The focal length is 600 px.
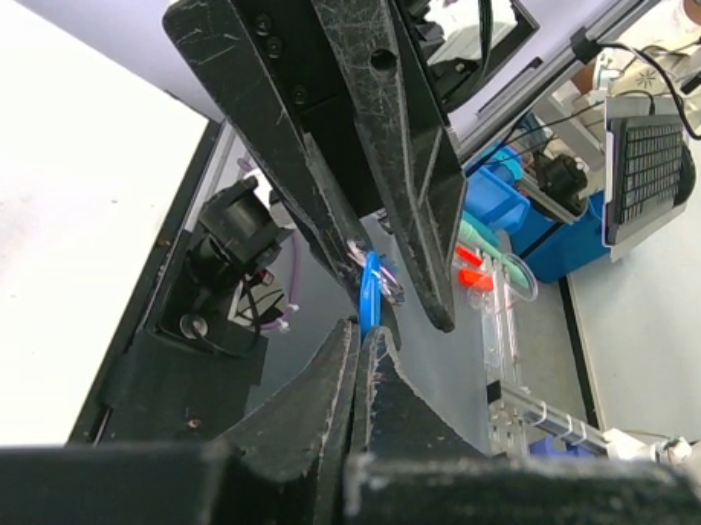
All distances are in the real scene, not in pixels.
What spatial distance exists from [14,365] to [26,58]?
1.263 ft

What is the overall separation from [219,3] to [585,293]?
10.201 feet

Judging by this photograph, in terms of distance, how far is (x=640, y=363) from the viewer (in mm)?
2553

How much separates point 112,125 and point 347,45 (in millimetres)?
638

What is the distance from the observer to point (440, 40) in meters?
0.35

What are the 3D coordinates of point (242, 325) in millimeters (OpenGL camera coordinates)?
(-122, -72, -687)

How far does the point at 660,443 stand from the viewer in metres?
0.96

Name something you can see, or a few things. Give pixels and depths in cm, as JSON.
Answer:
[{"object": "tag", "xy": [371, 295], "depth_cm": 15.9}]

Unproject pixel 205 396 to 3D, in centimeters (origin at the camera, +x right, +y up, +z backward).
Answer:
(-14.8, -13.7, -62.2)

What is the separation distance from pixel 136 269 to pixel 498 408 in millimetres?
553

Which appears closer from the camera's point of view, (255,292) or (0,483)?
(0,483)

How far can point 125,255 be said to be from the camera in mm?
655

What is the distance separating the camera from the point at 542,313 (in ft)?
9.56

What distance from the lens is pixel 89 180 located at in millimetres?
677

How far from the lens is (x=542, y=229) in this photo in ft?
6.73

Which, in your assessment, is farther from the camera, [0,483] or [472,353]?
[472,353]

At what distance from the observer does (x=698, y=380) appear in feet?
7.50

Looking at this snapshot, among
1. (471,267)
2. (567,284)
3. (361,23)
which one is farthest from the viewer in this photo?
(567,284)
